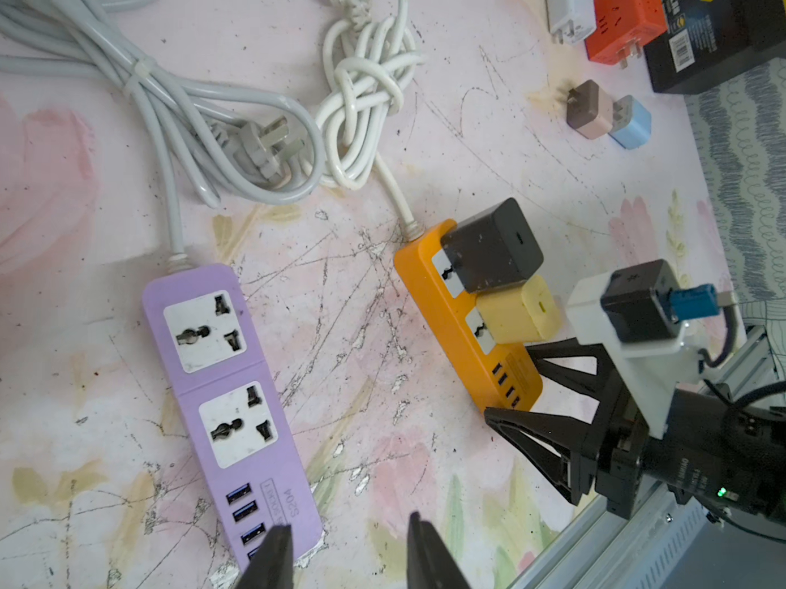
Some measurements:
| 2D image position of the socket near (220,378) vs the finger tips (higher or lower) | higher |
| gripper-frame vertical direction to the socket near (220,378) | down |
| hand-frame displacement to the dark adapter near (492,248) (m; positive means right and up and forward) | 0.095, 0.019, 0.188 |
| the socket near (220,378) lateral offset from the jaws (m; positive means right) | -0.069 |
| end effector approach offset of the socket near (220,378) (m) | 0.108 |
